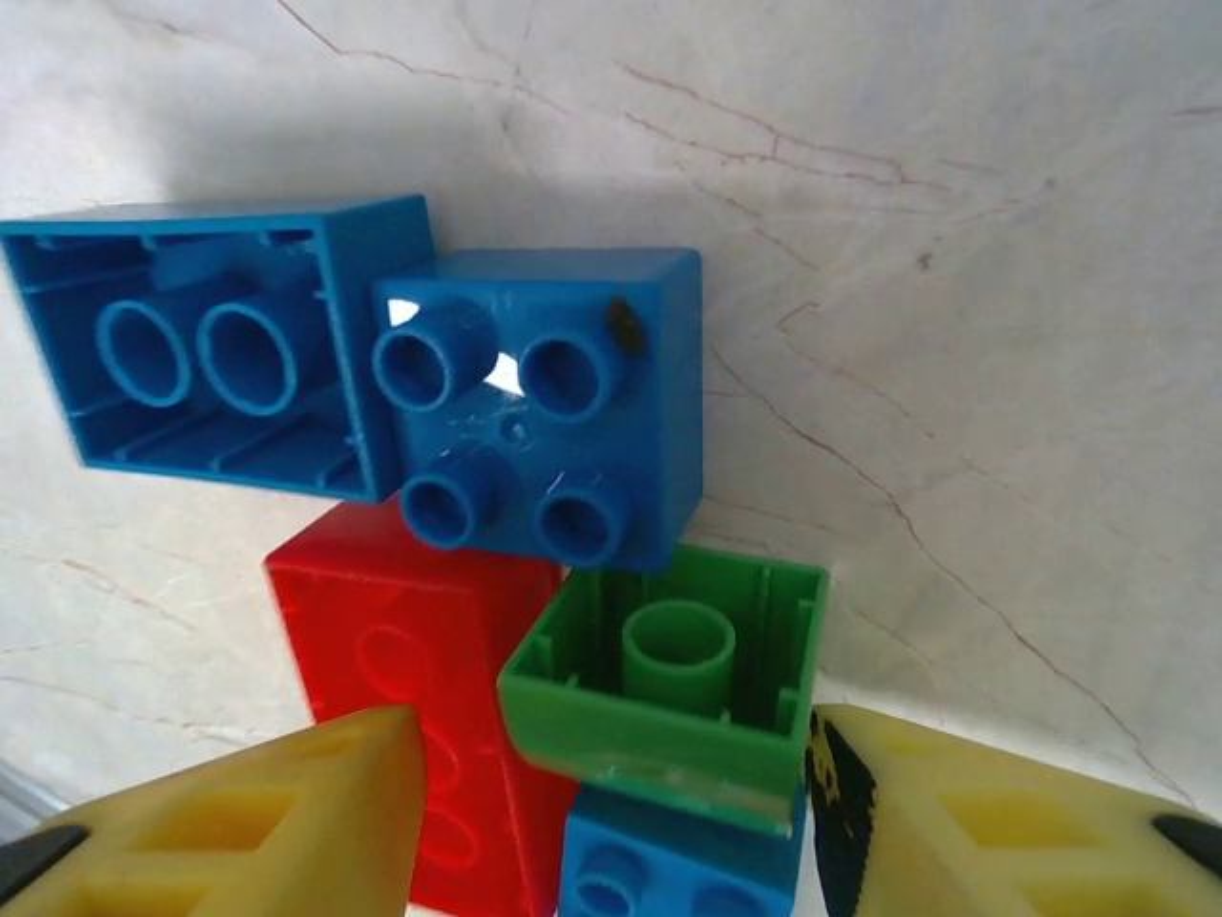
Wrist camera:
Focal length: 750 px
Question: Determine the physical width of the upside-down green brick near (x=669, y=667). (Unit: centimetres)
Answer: around 3.3 centimetres

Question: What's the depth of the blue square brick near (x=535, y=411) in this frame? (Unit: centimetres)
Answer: around 7.7 centimetres

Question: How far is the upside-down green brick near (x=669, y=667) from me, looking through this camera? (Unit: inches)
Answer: around 3.3 inches

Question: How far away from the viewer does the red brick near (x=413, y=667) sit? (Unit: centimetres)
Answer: around 9.7 centimetres

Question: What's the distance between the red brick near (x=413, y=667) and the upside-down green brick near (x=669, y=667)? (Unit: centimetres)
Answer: around 3.5 centimetres

